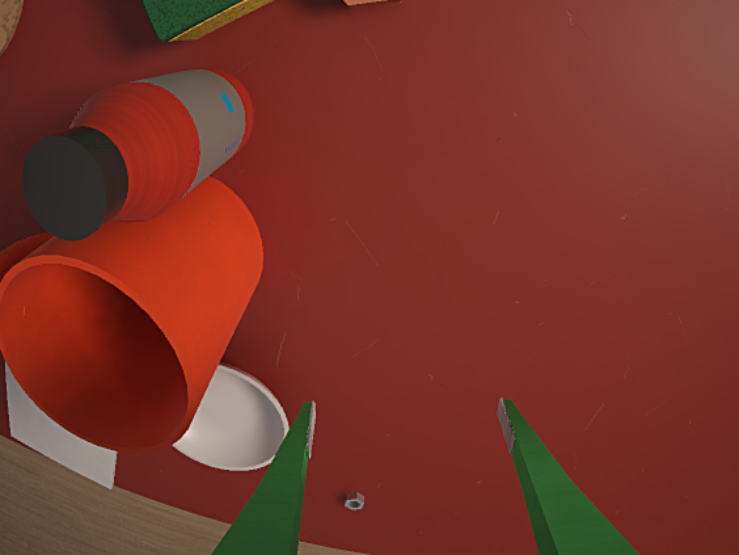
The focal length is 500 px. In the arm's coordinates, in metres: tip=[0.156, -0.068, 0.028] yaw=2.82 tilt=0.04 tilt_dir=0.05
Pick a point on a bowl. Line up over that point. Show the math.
Bowl: pixel (235, 423)
Where the gripper would land: (401, 271)
Error right in the picture: about -0.104 m
Error up in the picture: about -0.113 m
Picture right, in the arm's axes = (cos(yaw), sin(yaw)) = (cos(2.82), sin(2.82)) = (-0.949, 0.316)
Picture up, in the arm's axes = (-sin(yaw), cos(yaw)) = (-0.316, -0.949)
Move = error right * picture right + error up * picture up = -0.104 * (-0.949, 0.316) + (-0.113) * (-0.316, -0.949) = (0.134, 0.074) m
New position = tip + move = (0.156, -0.068) + (0.134, 0.074) = (0.290, 0.006) m
Length of the move = sqrt(0.134^2 + 0.074^2) = 0.153 m
Lined up before the move (within 0.02 m)? 0.153 >= 0.02, so no
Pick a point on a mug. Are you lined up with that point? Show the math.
Mug: pixel (108, 336)
Where the gripper would land: (401, 271)
Error right in the picture: about -0.148 m
Error up in the picture: about -0.019 m
Picture right, in the arm's axes = (cos(yaw), sin(yaw)) = (cos(2.82), sin(2.82)) = (-0.949, 0.316)
Picture up, in the arm's axes = (-sin(yaw), cos(yaw)) = (-0.316, -0.949)
Move = error right * picture right + error up * picture up = -0.148 * (-0.949, 0.316) + (-0.019) * (-0.316, -0.949) = (0.146, -0.029) m
New position = tip + move = (0.156, -0.068) + (0.146, -0.029) = (0.302, -0.097) m
Length of the move = sqrt(0.146^2 + (-0.029)^2) = 0.149 m
Lined up (within 0.02 m)? 0.149 >= 0.02, so no
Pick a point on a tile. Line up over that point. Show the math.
Tile: pixel (55, 438)
Where the gripper would land: (401, 271)
Error right in the picture: about -0.269 m
Error up in the picture: about -0.160 m
Picture right, in the arm's axes = (cos(yaw), sin(yaw)) = (cos(2.82), sin(2.82)) = (-0.949, 0.316)
Picture up, in the arm's axes = (-sin(yaw), cos(yaw)) = (-0.316, -0.949)
Move = error right * picture right + error up * picture up = -0.269 * (-0.949, 0.316) + (-0.160) * (-0.316, -0.949) = (0.306, 0.067) m
New position = tip + move = (0.156, -0.068) + (0.306, 0.067) = (0.462, -0.001) m
Length of the move = sqrt(0.306^2 + 0.067^2) = 0.313 m
Lined up before the move (within 0.02 m)? 0.313 >= 0.02, so no
